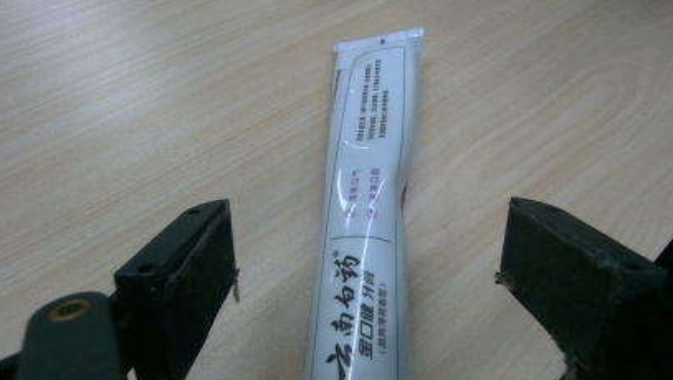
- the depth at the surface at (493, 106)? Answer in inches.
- Approximately 6.9 in.
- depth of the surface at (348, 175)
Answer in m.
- Approximately 0.122 m.
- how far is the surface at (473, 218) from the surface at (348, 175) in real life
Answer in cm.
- 5.7 cm
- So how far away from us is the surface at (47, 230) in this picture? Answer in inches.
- About 5.3 in.
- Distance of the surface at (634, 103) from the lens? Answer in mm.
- 181 mm.
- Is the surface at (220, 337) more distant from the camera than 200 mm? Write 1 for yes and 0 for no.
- 0
